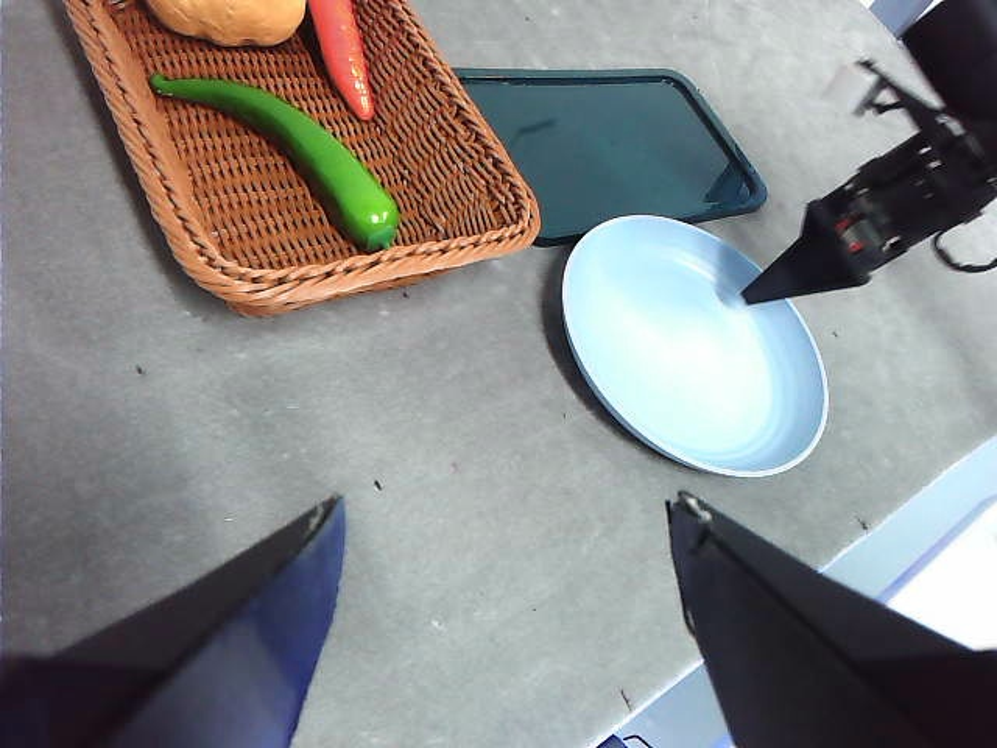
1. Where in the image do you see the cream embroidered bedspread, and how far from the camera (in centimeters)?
I can't find the cream embroidered bedspread in this picture.
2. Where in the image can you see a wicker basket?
x=469, y=204
